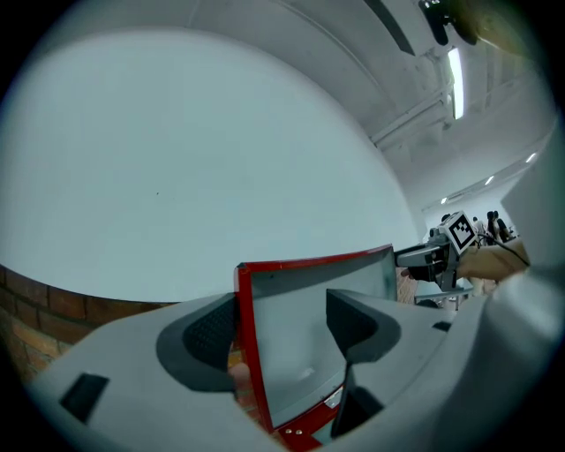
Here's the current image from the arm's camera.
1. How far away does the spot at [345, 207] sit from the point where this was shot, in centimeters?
30.1cm
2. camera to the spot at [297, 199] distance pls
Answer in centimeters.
21.1cm
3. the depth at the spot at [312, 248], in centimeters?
19.7cm
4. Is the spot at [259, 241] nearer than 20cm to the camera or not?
yes
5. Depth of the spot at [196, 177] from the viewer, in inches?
5.2in
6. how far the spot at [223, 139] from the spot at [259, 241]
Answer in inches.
6.3in
